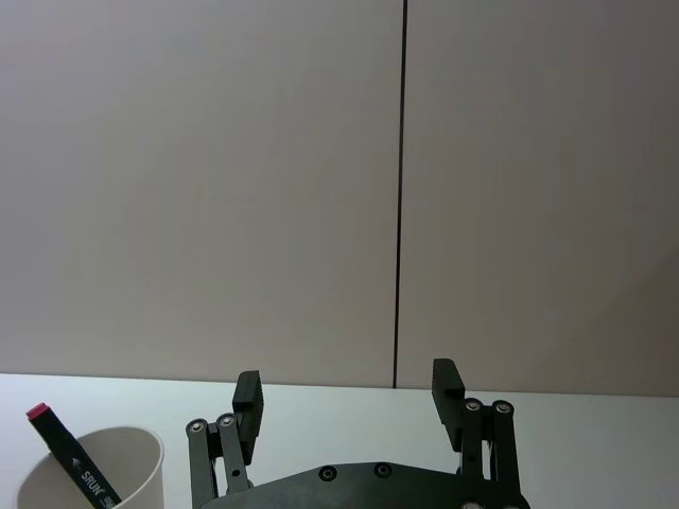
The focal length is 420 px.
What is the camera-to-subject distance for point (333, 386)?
55.8 centimetres

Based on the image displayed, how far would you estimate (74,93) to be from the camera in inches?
18.63

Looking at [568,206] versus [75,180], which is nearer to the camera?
[568,206]

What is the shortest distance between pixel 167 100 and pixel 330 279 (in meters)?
0.277

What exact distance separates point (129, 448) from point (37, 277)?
352mm

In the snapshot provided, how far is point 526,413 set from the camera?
1.640ft

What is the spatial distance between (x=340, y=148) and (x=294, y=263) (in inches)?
5.80

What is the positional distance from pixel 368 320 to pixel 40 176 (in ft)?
1.448

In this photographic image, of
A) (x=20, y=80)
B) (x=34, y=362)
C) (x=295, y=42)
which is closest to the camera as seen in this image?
(x=295, y=42)

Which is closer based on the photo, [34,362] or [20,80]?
[20,80]

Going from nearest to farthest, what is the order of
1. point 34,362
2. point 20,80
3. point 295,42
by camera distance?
1. point 295,42
2. point 20,80
3. point 34,362

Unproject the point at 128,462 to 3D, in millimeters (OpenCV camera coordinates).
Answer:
(-163, 163, 324)

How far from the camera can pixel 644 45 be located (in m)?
0.403

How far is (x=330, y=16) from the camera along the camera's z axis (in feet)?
1.392

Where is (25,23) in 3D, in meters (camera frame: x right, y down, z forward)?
(-0.342, -0.254, 0.455)

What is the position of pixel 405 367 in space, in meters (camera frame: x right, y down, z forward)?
(0.088, 0.146, 0.540)

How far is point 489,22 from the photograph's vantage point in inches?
16.18

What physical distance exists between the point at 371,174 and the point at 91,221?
0.354m

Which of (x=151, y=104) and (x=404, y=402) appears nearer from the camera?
(x=151, y=104)

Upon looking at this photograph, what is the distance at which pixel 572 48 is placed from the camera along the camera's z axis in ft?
1.347

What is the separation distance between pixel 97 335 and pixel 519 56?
620 mm

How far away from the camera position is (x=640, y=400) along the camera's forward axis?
1.688 feet

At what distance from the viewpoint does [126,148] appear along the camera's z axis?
1.599 feet
